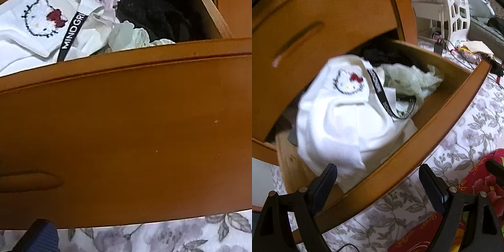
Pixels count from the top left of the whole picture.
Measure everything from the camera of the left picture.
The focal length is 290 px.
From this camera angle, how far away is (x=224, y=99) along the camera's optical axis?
135 millimetres

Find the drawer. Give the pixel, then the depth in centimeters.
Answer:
(94, 130), 15.4 centimeters

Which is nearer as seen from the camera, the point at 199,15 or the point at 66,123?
the point at 66,123

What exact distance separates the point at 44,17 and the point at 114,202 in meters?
0.18

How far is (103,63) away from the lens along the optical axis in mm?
131

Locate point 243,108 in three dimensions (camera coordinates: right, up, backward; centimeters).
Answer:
(6.1, 1.0, -13.9)

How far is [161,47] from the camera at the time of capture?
5.10 inches

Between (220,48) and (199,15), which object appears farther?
(199,15)

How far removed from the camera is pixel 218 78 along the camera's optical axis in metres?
0.13

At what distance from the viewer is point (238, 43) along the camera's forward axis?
0.12m

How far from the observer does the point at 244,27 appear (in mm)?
293

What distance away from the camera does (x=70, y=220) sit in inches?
8.82

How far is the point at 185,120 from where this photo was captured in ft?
0.48

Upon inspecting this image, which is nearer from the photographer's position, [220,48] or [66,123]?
[220,48]

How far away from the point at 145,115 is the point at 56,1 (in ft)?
0.57

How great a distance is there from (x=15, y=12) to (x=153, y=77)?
192mm

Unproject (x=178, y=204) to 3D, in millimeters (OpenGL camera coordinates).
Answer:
(38, -58, -202)

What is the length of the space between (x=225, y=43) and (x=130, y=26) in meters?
0.13
